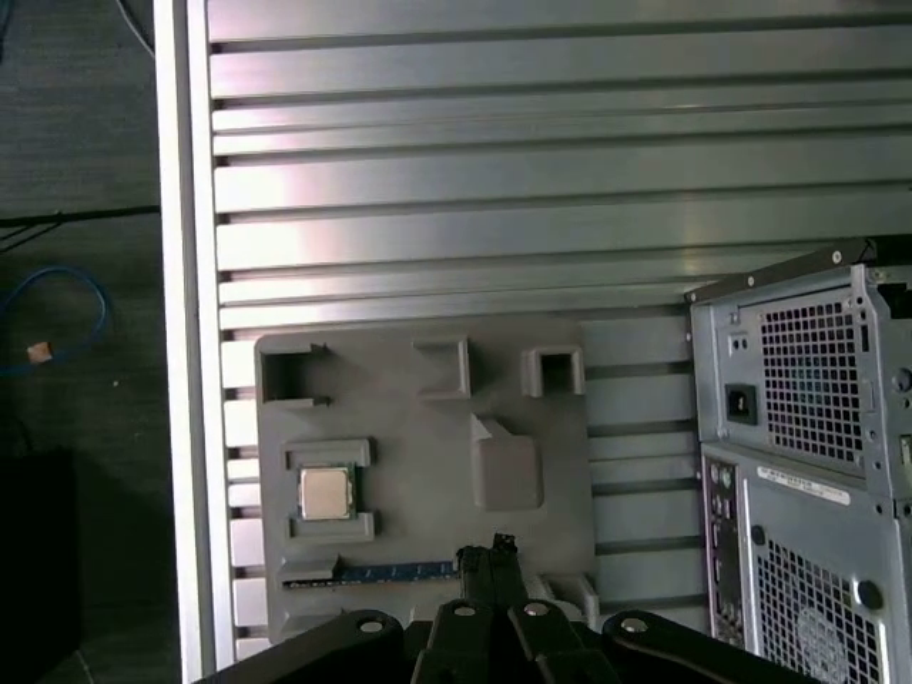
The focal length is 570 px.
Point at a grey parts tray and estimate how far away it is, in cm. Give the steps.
Location: (429, 438)
Endpoints: (263, 487), (585, 465)
Apparent size = √((585 - 263)² + (487 - 465)²) = 323 px
Physical size ≈ 21.5 cm
Distance = focal length × physical size / apparent size = 570 × 21.5 / 323 = 37.9 cm
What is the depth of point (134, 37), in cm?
125.2
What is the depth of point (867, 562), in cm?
22.8
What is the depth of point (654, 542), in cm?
38.3
